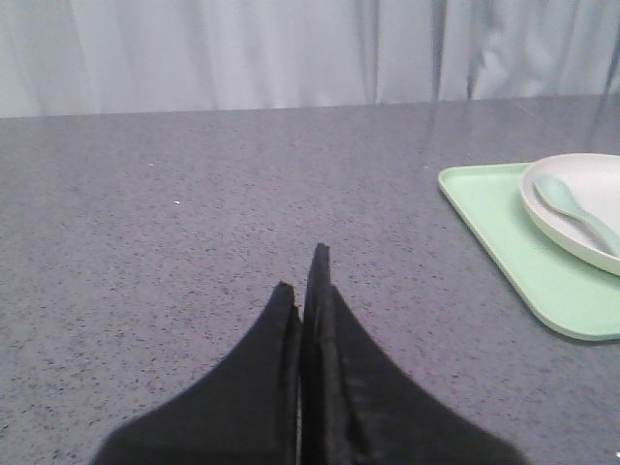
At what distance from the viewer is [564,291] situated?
405 mm

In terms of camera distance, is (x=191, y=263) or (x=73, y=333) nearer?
(x=73, y=333)

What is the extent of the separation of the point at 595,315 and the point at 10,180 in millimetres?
625

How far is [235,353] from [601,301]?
40.2 centimetres

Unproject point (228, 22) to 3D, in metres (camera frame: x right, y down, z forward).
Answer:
(-0.122, -0.277, 0.703)

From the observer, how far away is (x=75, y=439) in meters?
0.293

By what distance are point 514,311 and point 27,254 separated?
43.7cm

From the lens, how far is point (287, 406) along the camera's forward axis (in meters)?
0.074

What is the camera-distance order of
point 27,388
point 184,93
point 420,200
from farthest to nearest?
point 184,93
point 420,200
point 27,388

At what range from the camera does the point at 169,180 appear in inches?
22.51

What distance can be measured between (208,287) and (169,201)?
159 mm

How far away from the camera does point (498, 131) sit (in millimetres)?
705

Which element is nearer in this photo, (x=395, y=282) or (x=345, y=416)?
(x=345, y=416)

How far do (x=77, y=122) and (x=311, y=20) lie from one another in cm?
38.3

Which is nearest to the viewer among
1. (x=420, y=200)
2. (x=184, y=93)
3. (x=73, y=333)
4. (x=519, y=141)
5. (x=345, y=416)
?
(x=345, y=416)

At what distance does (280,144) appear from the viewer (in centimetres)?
66.2

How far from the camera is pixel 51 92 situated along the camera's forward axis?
72.1 cm

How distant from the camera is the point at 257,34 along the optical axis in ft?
2.355

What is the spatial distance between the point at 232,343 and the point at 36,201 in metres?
0.314

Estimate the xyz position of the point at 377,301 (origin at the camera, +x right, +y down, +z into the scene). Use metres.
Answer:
(0.055, 0.076, 0.396)

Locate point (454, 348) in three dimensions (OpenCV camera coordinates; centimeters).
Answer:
(10.7, 10.2, 35.5)

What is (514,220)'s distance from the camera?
0.498 m

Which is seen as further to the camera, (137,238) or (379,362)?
(137,238)
